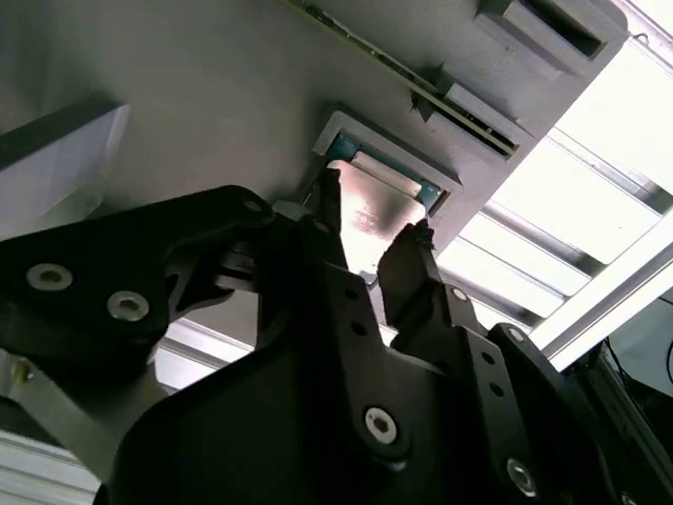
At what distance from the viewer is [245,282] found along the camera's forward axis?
10.8cm

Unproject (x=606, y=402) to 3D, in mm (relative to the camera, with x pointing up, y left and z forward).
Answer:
(-345, -617, 937)

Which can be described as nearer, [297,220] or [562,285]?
[297,220]

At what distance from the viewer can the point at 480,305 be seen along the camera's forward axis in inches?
8.47

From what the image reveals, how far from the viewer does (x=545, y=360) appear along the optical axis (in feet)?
0.349

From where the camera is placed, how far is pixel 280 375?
0.239 feet

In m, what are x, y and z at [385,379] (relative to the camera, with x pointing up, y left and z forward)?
(-0.022, -0.009, 0.072)

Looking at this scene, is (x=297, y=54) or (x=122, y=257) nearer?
(x=122, y=257)

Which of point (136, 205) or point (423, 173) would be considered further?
point (136, 205)

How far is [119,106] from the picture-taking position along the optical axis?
0.156 metres

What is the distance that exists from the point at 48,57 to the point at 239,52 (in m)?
0.070

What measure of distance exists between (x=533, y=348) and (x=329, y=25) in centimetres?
11.1

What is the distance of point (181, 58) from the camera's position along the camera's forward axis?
148 millimetres

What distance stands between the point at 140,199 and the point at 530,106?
0.161 meters

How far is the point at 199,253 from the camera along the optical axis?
9.5cm

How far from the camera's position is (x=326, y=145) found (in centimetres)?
15.1

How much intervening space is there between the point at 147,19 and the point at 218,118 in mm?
39
